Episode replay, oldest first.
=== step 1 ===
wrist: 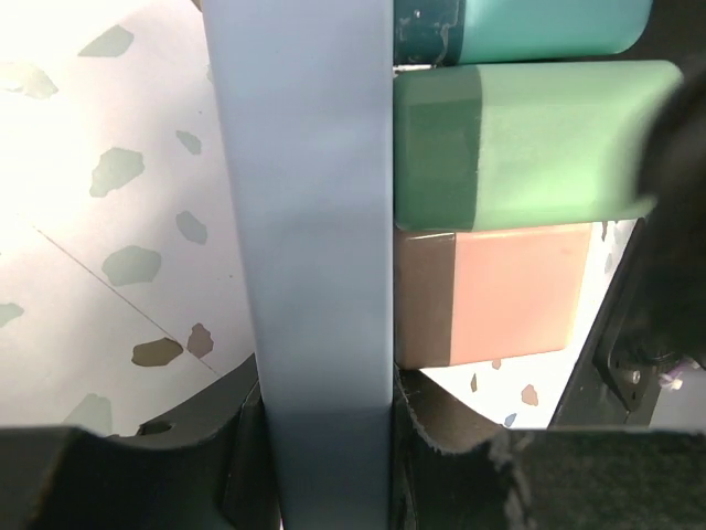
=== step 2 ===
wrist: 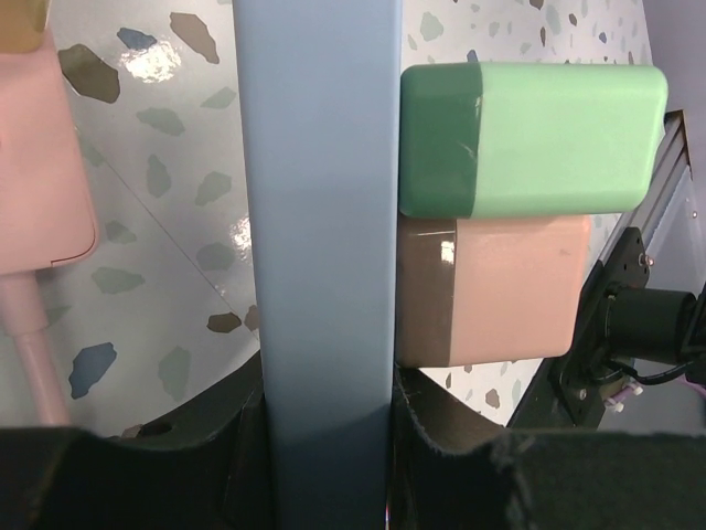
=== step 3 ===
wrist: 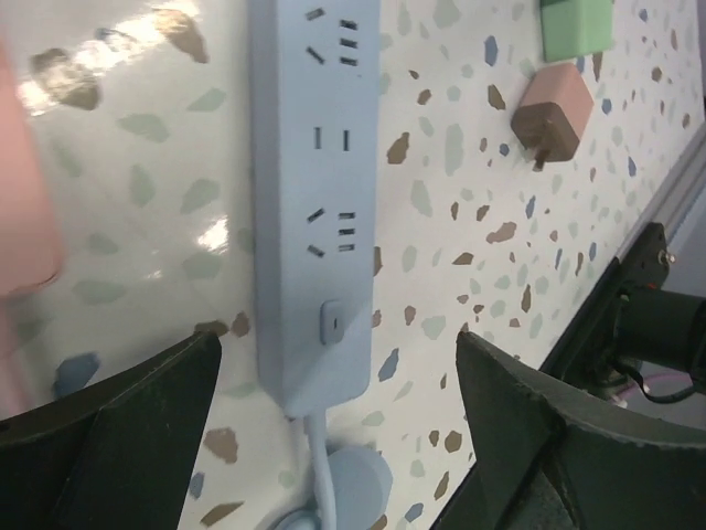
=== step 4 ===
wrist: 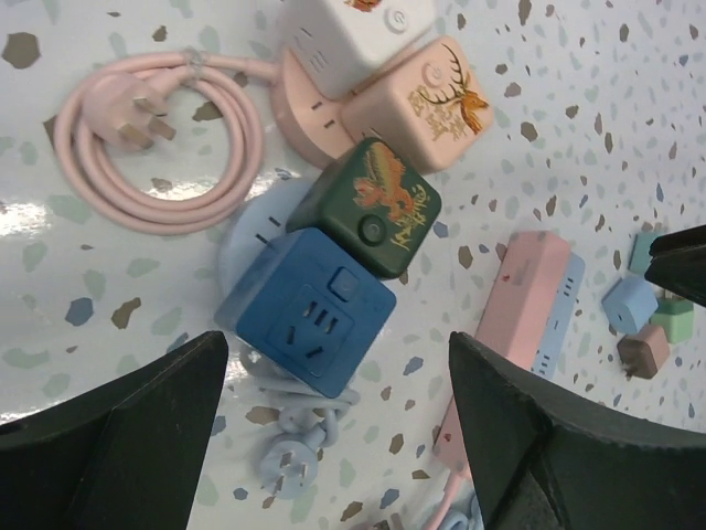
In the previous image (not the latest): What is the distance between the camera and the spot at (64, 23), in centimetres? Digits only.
13.0
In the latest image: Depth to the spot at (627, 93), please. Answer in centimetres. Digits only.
43.6
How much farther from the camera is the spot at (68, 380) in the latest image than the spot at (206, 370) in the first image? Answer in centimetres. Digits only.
9.3
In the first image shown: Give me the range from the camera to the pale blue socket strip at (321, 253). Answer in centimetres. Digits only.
7.6
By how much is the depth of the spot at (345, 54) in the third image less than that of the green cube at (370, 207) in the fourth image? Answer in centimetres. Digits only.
5.0
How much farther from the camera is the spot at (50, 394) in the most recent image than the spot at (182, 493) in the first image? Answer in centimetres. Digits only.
17.2
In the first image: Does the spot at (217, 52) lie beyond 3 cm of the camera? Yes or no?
yes
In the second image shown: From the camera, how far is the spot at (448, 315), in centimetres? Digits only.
9.7
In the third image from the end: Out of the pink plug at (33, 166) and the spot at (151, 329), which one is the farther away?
spot at (151, 329)
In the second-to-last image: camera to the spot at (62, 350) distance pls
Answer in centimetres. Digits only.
14.3
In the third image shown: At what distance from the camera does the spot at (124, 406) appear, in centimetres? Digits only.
8.7
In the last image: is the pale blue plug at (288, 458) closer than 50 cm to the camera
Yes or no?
yes
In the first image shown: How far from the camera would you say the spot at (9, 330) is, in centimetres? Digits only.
10.6
